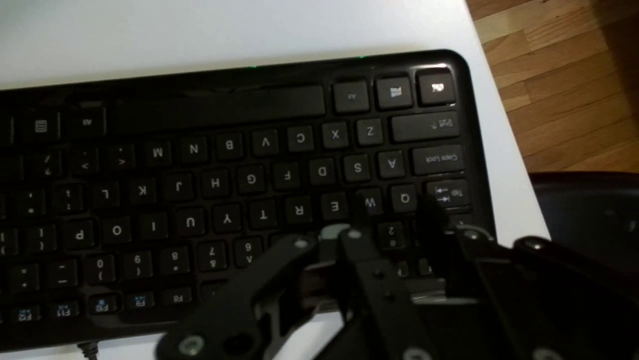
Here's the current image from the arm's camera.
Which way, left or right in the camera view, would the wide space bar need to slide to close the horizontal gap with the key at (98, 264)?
left
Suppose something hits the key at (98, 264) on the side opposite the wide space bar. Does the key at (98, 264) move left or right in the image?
right
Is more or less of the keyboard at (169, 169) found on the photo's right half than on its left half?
less
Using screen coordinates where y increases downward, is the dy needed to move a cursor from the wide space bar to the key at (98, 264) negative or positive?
positive
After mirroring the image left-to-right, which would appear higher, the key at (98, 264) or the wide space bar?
the wide space bar
